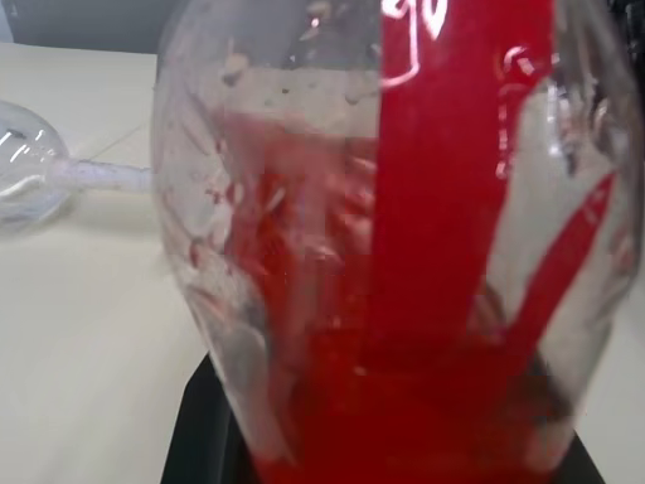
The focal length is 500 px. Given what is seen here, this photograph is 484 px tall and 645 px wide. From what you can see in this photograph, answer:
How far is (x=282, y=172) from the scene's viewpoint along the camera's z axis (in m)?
0.137

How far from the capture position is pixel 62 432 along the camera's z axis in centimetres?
18.4

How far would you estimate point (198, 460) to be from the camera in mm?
58

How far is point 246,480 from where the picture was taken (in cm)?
5.8

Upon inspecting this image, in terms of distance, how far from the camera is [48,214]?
11.61 inches

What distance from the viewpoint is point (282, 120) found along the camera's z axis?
150mm

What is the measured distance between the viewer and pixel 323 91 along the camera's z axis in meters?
0.147

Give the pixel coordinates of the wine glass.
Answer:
[10,158]

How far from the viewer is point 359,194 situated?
0.120 metres
